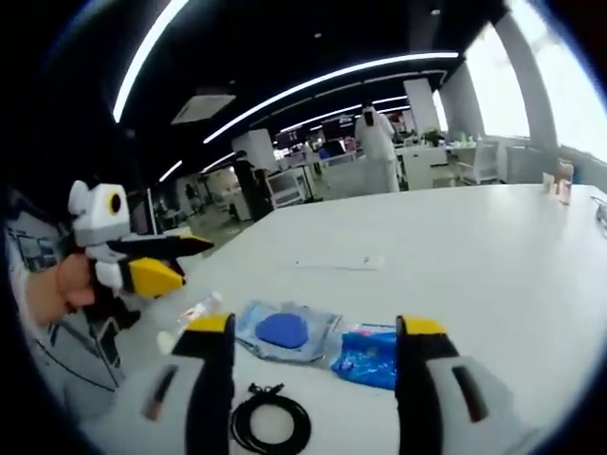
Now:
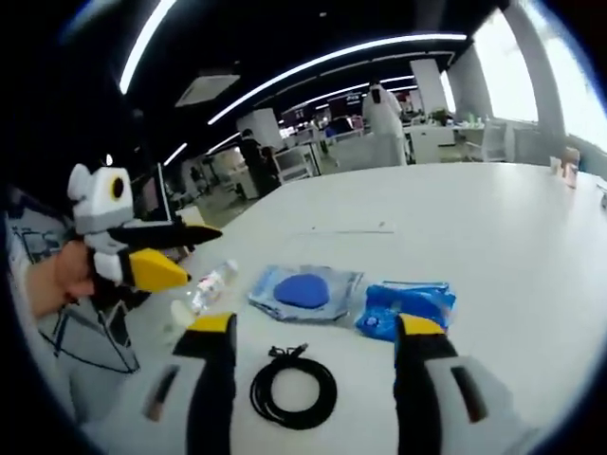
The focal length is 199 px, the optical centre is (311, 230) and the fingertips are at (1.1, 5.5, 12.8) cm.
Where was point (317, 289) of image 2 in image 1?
[296, 329]
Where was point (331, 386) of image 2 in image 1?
[305, 422]
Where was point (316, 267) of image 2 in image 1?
[296, 306]
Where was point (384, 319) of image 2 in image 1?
[358, 363]
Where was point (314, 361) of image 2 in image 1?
[290, 399]
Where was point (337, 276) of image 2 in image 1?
[316, 316]
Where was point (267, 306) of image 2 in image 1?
[249, 343]
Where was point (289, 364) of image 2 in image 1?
[267, 401]
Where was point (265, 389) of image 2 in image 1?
[244, 422]
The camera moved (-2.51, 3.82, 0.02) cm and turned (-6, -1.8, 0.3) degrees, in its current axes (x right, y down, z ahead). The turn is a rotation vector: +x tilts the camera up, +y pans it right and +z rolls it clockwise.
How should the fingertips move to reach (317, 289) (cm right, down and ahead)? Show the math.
Match in image 1: (296, 329)
Lens distortion: too large to triangulate
Depth by eye ≈ 34.0 cm
Right of the camera ≈ 1.0 cm
Down from the camera ≈ 10.4 cm
From the fingertips = (right, down, depth) - fingertips = (1.0, 10.4, 34.0) - (1.1, 5.5, 12.8) = (-0.1, 4.9, 21.2) cm
Between the fingers? no
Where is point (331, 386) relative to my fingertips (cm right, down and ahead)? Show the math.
Match in image 1: (305, 422)
Lens distortion: too large to triangulate
Depth by eye ≈ 18.5 cm
Right of the camera ≈ 2.4 cm
Down from the camera ≈ 18.8 cm
From the fingertips = (right, down, depth) - fingertips = (2.4, 18.8, 18.5) - (1.1, 5.5, 12.8) = (1.3, 13.3, 5.7) cm
Between the fingers? no
